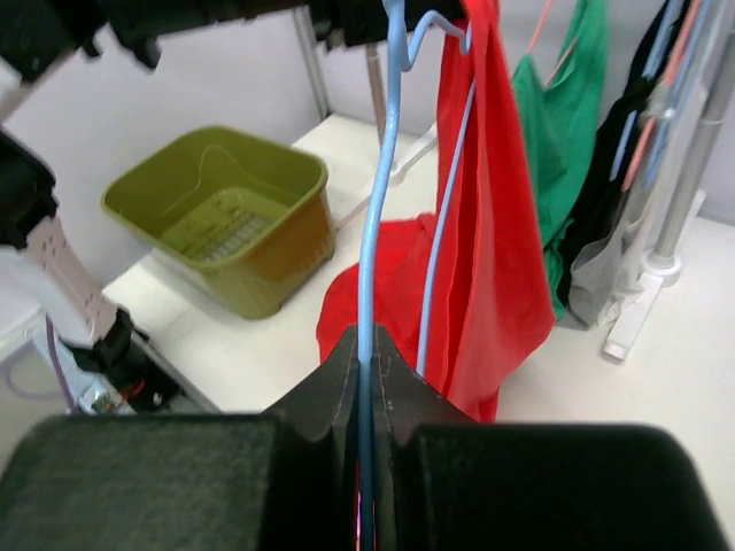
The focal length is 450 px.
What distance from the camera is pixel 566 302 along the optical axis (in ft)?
2.080

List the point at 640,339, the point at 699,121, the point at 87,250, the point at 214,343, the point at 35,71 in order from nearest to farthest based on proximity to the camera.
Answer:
the point at 35,71 < the point at 699,121 < the point at 640,339 < the point at 214,343 < the point at 87,250

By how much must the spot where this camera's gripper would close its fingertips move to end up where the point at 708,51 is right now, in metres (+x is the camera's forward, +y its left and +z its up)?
(0.260, -0.314, 0.230)

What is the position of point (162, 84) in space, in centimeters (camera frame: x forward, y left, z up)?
(86.9, 40.4, 38.6)

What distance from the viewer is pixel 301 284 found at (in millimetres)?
787

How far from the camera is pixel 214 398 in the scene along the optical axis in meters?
0.666

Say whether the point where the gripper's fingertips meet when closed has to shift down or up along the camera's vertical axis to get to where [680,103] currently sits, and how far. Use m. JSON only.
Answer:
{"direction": "up", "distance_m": 0.177}

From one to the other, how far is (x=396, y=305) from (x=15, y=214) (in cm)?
46.5

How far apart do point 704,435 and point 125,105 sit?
1039 mm

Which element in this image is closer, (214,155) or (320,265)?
(320,265)

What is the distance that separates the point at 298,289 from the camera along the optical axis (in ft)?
2.557

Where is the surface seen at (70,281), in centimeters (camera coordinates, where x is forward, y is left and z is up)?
(52.5, 35.3, 0.0)

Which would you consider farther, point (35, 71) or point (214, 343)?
point (214, 343)

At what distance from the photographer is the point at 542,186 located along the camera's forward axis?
640 mm

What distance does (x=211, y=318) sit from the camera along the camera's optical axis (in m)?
0.773

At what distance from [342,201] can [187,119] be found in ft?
1.220

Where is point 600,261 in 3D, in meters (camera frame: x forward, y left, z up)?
(0.556, -0.289, 0.025)

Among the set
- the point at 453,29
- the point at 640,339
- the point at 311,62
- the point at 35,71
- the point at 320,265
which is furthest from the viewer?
the point at 311,62

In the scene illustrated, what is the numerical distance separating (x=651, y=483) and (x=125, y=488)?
1.43 inches

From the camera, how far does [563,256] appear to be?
2.056ft

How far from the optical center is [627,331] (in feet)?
1.970

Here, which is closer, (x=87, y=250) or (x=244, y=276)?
(x=244, y=276)

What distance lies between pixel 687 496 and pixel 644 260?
29.25 inches

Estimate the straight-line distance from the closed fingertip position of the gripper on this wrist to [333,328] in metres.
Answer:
0.557

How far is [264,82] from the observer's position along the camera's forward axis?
1.043 m

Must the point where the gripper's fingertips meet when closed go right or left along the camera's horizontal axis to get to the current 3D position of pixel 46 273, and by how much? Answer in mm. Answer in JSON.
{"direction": "left", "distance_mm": 358}

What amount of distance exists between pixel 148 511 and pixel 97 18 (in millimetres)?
318
